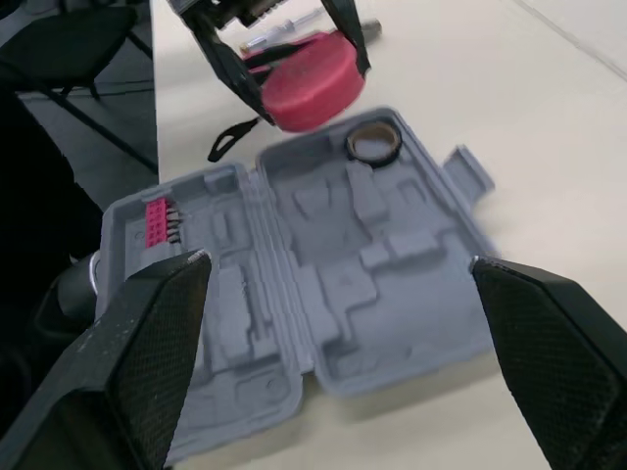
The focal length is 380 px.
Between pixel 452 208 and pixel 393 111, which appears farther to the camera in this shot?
pixel 393 111

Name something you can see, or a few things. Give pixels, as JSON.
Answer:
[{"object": "black chair", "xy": [60, 38]}]

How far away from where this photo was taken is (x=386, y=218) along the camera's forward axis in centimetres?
25.4

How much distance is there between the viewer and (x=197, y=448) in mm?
191

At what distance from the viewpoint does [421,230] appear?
238 mm

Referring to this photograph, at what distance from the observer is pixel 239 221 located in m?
0.28

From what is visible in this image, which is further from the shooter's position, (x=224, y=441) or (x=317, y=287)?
(x=317, y=287)

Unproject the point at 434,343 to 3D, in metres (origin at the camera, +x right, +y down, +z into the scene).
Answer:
(0.065, 0.057, 0.206)

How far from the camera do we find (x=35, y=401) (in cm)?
5.3

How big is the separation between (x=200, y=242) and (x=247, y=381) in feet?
0.37

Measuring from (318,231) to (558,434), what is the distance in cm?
20.4

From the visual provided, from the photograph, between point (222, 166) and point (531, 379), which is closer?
point (531, 379)

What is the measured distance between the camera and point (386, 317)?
0.22 m

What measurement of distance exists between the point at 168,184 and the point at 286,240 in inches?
4.58

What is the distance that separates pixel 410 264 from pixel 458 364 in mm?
62

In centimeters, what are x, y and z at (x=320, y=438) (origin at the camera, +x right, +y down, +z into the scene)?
(0.4, 10.5, 19.8)

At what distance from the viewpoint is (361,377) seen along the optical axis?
19.8cm

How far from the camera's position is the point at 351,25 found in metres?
0.20
